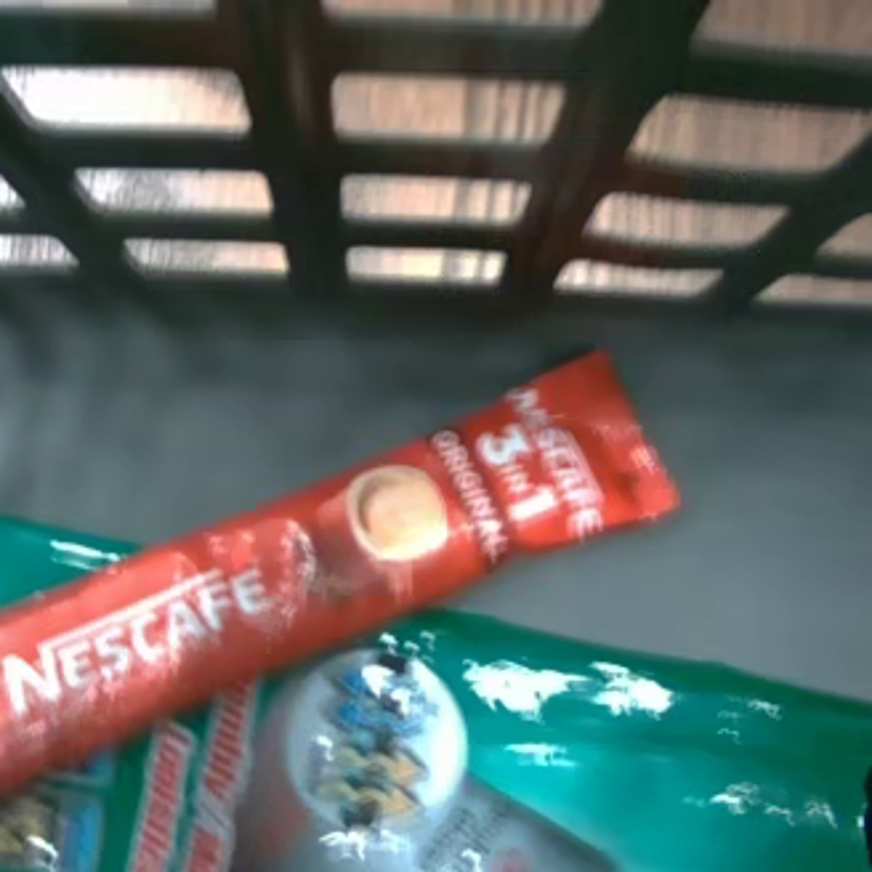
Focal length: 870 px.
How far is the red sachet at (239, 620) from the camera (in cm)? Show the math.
Actual size ≈ 2.8 cm
Edge pixels: (203, 529), (262, 675)
Apparent size = √((262 - 203)² + (675 - 529)²) = 157 px
Distance from the camera = focal length · actual size / apparent size = 870 · 2.8 / 157 = 15.5 cm
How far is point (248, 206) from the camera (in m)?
0.131
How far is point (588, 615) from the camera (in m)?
0.170
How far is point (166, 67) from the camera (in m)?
0.098
